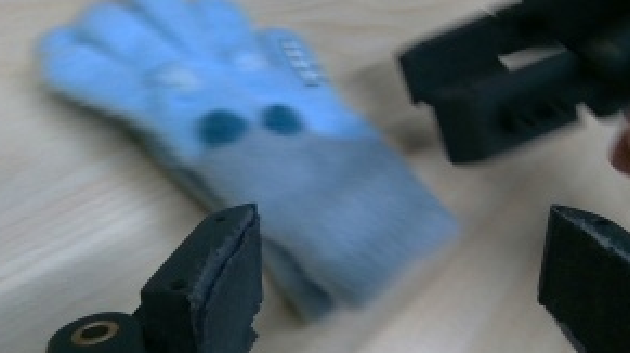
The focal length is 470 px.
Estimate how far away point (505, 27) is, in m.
0.185
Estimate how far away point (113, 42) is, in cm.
14.8
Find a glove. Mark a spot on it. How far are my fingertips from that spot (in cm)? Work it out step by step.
Where the fingertips would meet: at (401, 239), depth ≈ 11.4 cm
Glove: at (260, 152), depth ≈ 14.5 cm
Forward = object depth − fingertip depth = 14.5 − 11.4 = 3.1 cm
Right of the fingertips ≈ -4.1 cm
Down from the fingertips ≈ -2.5 cm
Distance = √(forward² + right² + down²) = √(3.1² + (-4.1)² + (-2.5)²) = 5.7 cm
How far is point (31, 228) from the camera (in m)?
0.122
